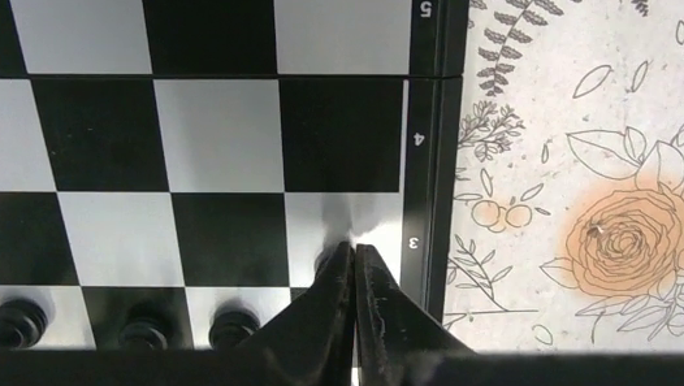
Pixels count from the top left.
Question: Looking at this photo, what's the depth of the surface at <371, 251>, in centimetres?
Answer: Its depth is about 13.3 centimetres.

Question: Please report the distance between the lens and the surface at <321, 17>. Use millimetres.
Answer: 135 millimetres.

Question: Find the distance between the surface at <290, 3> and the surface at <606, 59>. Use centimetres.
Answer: Around 8.8 centimetres, point to point.

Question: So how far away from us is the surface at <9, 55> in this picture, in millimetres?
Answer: The camera is 141 millimetres from the surface at <9, 55>.

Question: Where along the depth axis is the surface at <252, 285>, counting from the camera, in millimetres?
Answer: That's 169 millimetres.

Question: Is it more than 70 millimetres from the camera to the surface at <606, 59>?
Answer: Yes.

